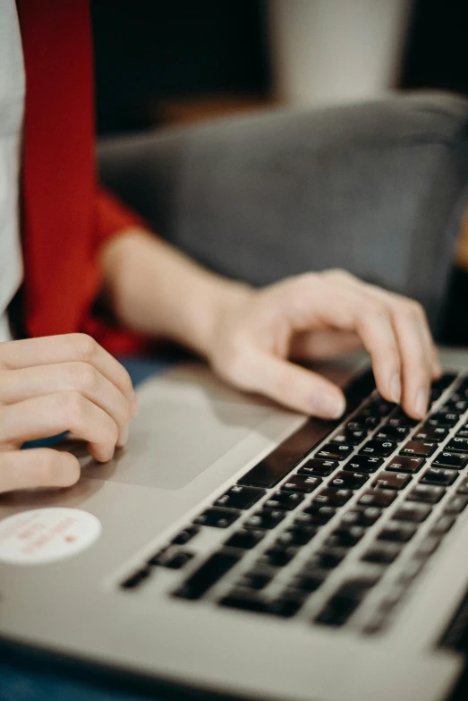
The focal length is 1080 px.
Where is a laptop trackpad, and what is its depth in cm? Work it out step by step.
Pixel: (179, 431)
Opposite edges: (84, 476), (252, 399)
Span in the image = sqrt((252 - 84)^2 + (476 - 399)^2) = 185 px
True span ≈ 10.5 cm
Depth = focal length * true span / span in the image = 1080 * 10.5 / 185 = 61.3 cm
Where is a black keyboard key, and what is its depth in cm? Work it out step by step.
Pixel: (208, 575)
Opposite edges: (179, 596), (234, 552)
Span in the image = sqrt((234 - 179)^2 + (596 - 552)^2) = 70 px
True span ≈ 3.0 cm
Depth = focal length * true span / span in the image = 1080 * 3.0 / 70 = 46.3 cm
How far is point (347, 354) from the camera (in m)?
0.720
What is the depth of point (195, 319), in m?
0.748
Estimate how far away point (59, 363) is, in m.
0.541
